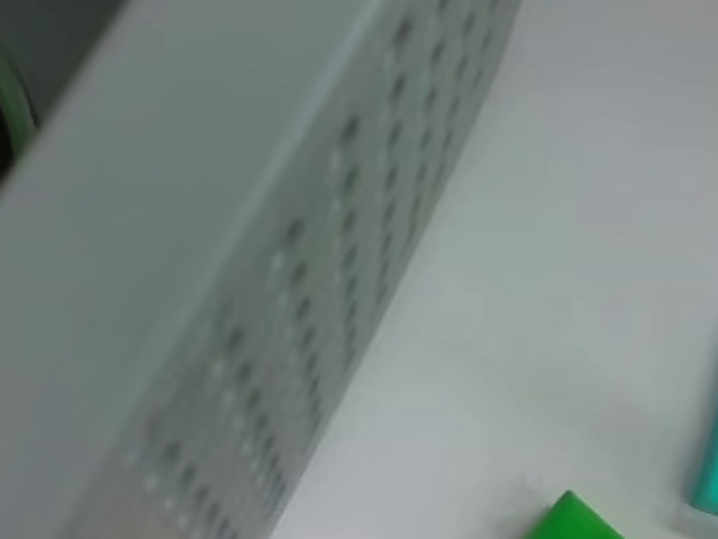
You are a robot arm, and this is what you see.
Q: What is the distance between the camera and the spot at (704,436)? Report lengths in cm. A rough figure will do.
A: 21 cm
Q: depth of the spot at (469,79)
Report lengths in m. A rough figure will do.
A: 0.17 m
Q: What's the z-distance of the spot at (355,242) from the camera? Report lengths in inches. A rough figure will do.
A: 5 in
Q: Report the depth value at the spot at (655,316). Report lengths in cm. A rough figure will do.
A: 22 cm
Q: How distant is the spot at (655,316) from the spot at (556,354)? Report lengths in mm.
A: 18 mm
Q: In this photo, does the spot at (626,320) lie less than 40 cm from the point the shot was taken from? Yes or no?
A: yes
